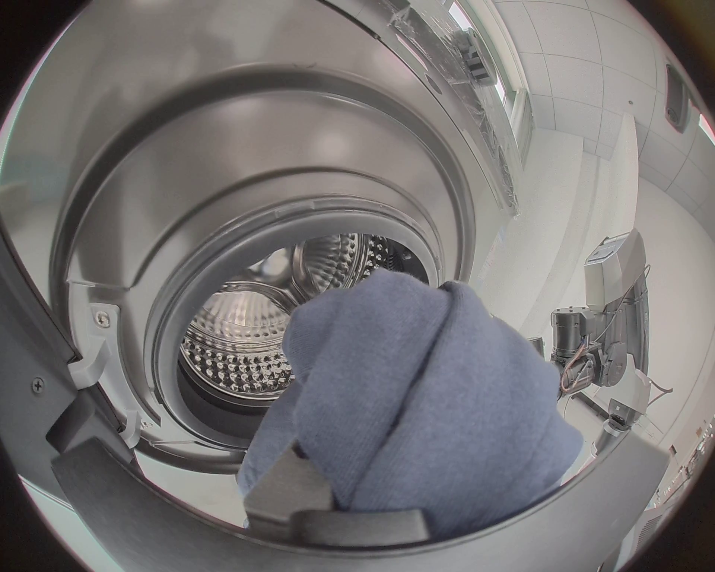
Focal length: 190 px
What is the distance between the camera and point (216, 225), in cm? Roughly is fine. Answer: About 8 cm.
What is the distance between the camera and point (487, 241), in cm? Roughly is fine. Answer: About 26 cm.
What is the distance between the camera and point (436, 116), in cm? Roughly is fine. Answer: About 11 cm.
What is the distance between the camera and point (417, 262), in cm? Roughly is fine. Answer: About 19 cm.
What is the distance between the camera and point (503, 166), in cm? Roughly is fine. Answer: About 18 cm.
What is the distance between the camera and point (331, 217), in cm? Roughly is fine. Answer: About 11 cm.
